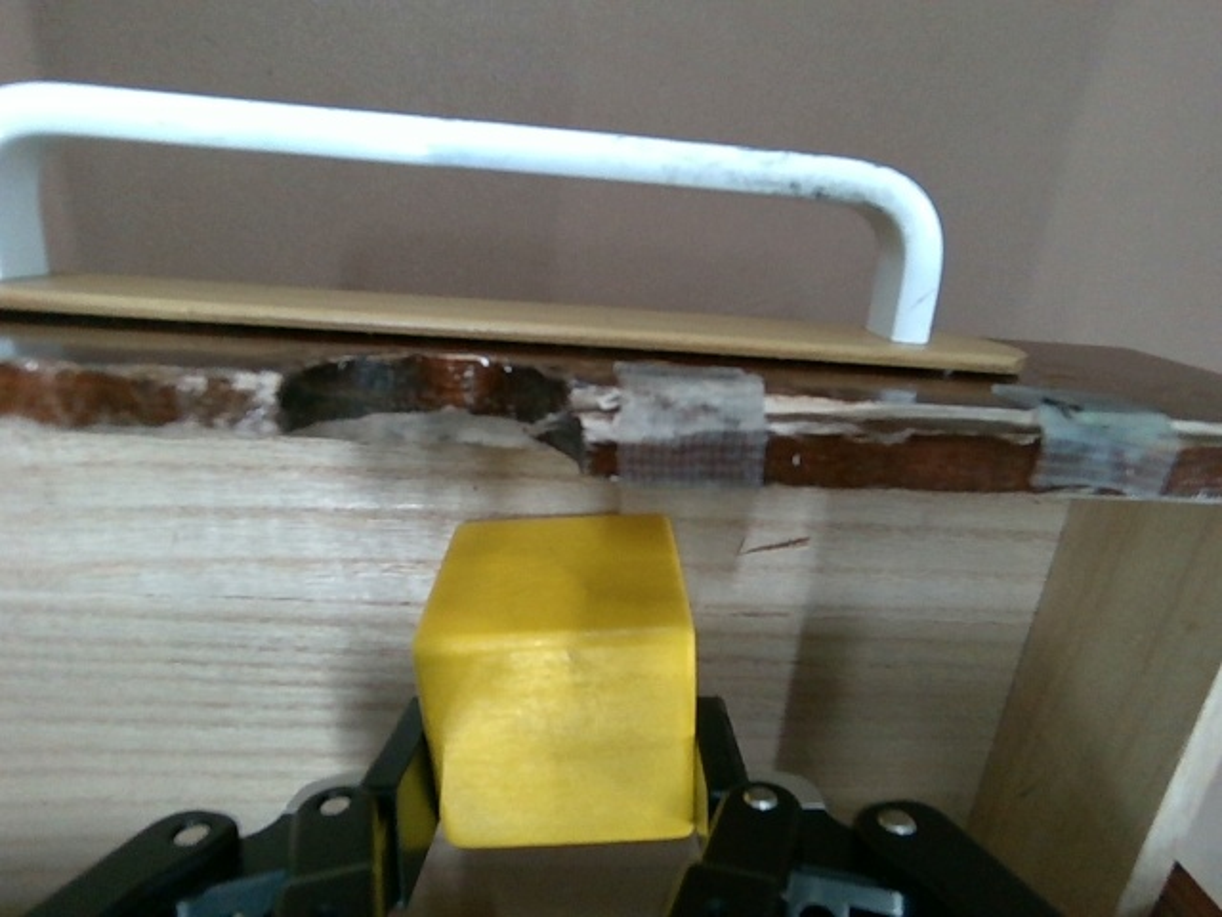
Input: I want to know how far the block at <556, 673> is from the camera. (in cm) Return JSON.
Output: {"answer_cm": 12.7}
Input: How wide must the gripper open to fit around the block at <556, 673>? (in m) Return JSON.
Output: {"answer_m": 0.049}
